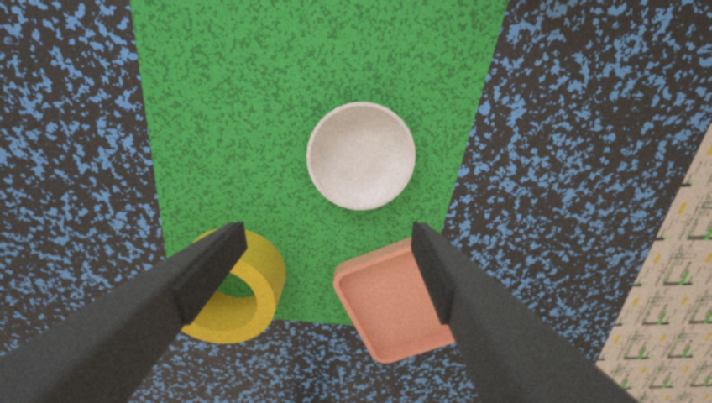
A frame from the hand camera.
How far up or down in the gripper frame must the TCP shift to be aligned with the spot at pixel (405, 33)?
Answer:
Up 10.6 cm.
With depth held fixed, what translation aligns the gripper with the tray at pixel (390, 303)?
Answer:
Right 5.3 cm, then down 17.5 cm.
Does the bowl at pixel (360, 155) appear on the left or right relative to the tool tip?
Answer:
Right.
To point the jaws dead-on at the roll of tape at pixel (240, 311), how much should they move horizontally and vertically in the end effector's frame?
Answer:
Left 11.5 cm, then down 16.3 cm.
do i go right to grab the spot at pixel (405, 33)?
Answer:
Yep.
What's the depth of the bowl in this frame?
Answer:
24.5 cm.
